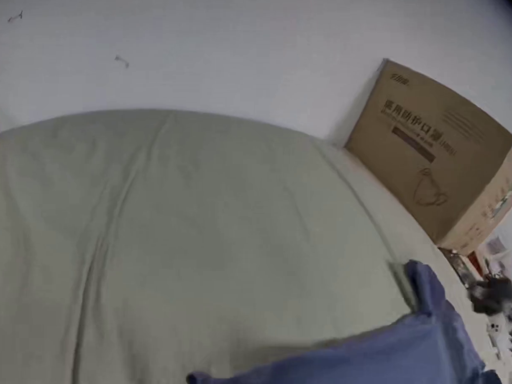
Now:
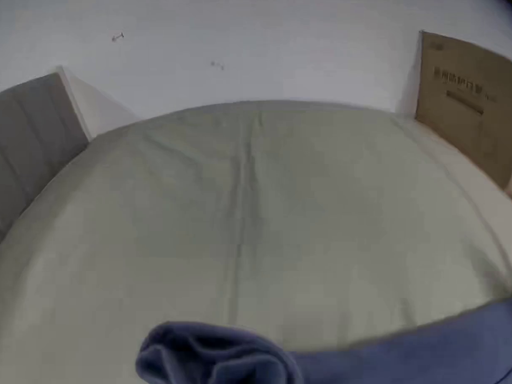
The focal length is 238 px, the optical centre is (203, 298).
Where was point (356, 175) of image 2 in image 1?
[269, 279]
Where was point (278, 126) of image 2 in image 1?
[172, 160]
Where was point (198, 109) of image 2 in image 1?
[86, 117]
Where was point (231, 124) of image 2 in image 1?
[110, 151]
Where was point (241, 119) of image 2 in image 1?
[127, 143]
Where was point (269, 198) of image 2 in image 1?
[115, 359]
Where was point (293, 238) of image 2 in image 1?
out of view
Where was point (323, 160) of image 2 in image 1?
[222, 244]
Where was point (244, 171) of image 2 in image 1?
[90, 276]
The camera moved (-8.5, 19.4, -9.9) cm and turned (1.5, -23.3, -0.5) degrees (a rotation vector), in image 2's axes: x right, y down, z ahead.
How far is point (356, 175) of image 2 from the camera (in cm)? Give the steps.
Match in image 1: (269, 279)
Lens distortion: too large to triangulate
Estimated depth ~ 31.1 cm
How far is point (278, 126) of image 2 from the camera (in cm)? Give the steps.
Match in image 1: (172, 160)
Lens distortion: too large to triangulate
Estimated depth ~ 47.4 cm
